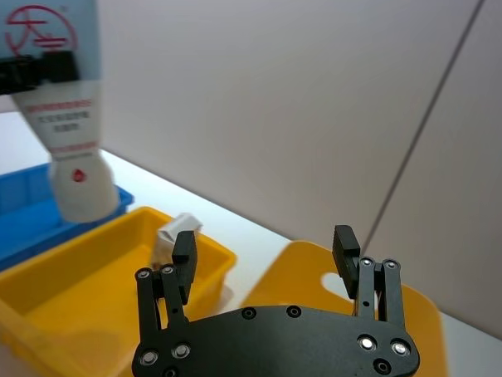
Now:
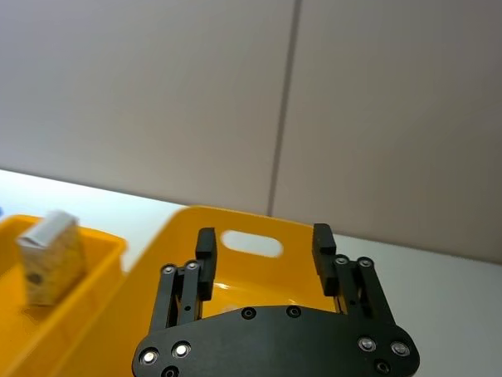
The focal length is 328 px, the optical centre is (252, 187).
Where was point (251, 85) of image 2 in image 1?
[377, 140]
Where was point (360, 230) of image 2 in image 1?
[450, 307]
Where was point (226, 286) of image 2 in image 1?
hidden
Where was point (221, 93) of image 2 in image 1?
[344, 140]
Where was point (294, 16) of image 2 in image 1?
[440, 86]
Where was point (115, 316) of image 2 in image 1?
hidden
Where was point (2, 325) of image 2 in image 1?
[120, 300]
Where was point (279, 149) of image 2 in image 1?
[386, 204]
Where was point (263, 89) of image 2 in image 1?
[387, 146]
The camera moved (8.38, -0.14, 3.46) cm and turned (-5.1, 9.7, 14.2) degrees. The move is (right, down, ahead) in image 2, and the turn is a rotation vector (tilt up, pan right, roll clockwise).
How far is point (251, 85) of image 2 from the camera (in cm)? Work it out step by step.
In image 1: (377, 140)
Lens distortion: small
Without the rotation = (377, 140) rotated by (5.1, -9.7, -14.2) degrees = (301, 91)
Parallax in x = 301 - 251 = 50 px
Pixels from centre = 301 - 252 = 49 px
Depth = (focal length × move right - pixels from centre × move ahead) / parallax = (328 × 8.38 - 49 × 3.46) / 50 = (2748.64 - 169.54) / 50 = 2579.1 / 50 = 51.6 cm
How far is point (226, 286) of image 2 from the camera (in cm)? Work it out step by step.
In image 1: hidden, so can't triangulate
Depth ≈ 46.9 cm
